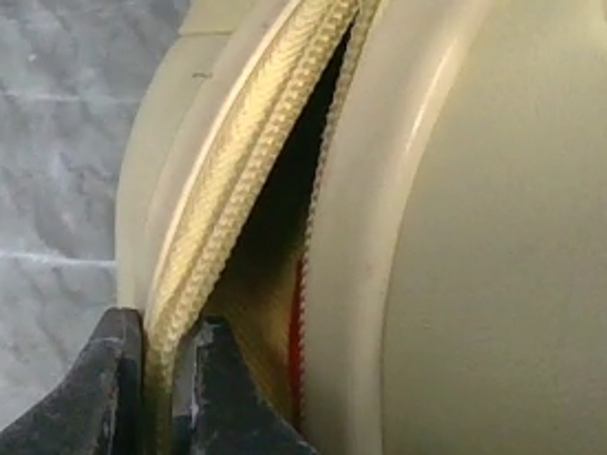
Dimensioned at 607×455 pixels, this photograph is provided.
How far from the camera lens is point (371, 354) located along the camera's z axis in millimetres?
114

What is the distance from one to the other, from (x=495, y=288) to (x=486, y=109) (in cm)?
2.0

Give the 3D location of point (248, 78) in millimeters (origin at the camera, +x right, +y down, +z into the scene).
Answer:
(-8, -20, 127)

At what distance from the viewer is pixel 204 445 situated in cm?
9.0

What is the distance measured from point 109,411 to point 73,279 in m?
0.146

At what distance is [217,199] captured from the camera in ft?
0.414

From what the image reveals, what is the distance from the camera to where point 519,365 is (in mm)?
101

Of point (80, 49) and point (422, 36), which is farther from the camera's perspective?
point (80, 49)

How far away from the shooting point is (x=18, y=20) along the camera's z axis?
22.2 centimetres

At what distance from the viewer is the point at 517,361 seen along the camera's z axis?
10.1cm

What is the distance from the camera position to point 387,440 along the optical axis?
112mm

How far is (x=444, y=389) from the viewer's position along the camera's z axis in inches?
4.20

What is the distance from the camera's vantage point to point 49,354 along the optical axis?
0.240 m

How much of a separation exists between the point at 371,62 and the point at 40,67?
0.129 metres

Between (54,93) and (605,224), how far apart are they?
162 millimetres

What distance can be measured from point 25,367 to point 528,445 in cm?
16.8

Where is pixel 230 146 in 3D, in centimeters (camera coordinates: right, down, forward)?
(-1.0, -1.1, 12.6)

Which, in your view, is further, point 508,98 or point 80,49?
point 80,49

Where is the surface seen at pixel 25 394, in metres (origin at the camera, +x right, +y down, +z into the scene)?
(-0.071, 0.043, 0.239)
